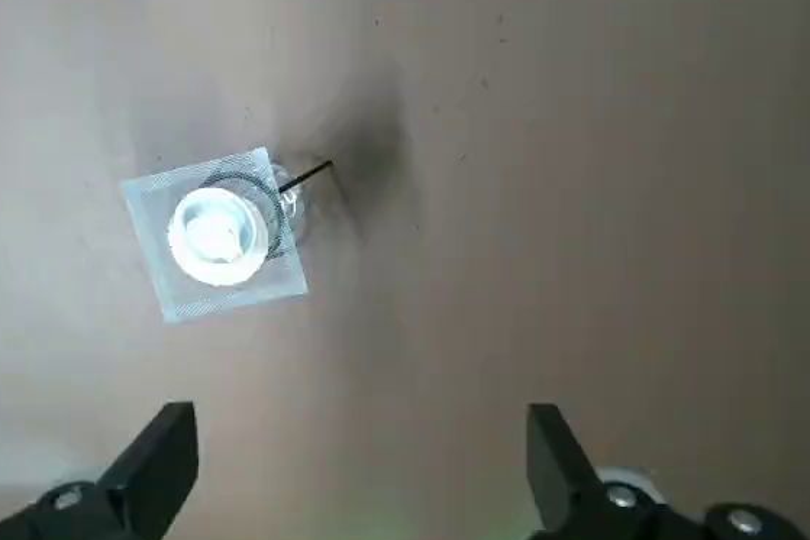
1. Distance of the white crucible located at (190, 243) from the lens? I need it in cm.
46
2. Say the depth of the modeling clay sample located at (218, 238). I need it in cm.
46
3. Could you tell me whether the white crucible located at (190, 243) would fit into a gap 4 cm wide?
No.
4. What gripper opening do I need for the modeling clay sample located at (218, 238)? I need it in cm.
8
